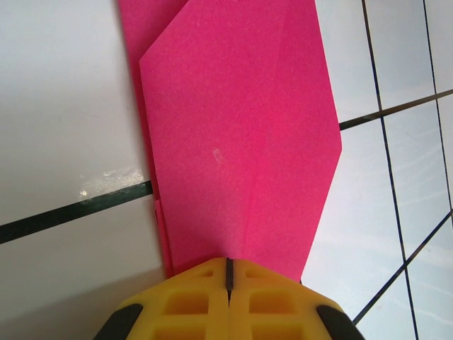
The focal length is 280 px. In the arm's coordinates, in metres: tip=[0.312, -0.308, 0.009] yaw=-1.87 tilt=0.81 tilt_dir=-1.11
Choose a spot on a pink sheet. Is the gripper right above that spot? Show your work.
Pink sheet: pixel (233, 88)
Going straight down, the gripper lands at: (221, 270)
Error right in the picture ≈ 0.000 m
Error up in the picture ≈ 0.062 m
Picture right, in the arm's axes = (cos(yaw), sin(yaw)) = (cos(-1.87), sin(-1.87)) = (-0.295, -0.956)
Picture up, in the arm's axes = (-sin(yaw), cos(yaw)) = (0.956, -0.295)
Move = error right · picture right + error up · picture up = 0.000 · (-0.295, -0.956) + 0.062 · (0.956, -0.295) = (0.059, -0.018) m
Goal = tip + move = (0.312, -0.308) + (0.059, -0.018) = (0.371, -0.326) m
Distance to move = √(0.059² + (-0.018)²) = 0.062 m
Lined up (within 0.02 m)? 0.062 ≥ 0.02, so no
